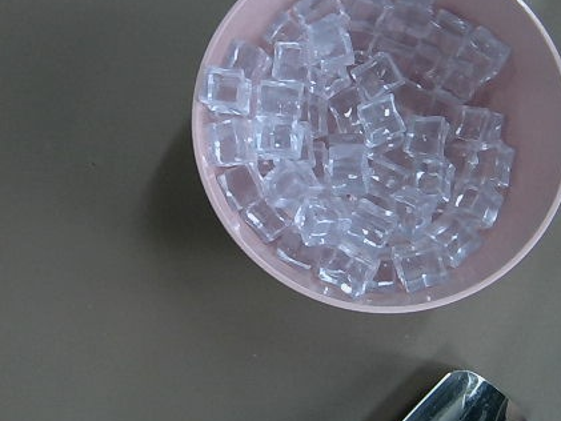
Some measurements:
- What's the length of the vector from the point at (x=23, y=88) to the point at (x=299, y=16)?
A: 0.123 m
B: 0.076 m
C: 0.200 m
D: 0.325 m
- C: 0.200 m
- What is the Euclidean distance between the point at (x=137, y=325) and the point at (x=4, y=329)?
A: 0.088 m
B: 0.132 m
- A: 0.088 m
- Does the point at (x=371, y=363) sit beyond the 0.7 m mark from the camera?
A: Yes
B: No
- B: No
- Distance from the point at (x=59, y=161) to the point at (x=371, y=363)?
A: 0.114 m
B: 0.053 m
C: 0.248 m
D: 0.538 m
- C: 0.248 m
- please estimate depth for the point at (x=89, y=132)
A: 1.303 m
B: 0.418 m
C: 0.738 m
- B: 0.418 m
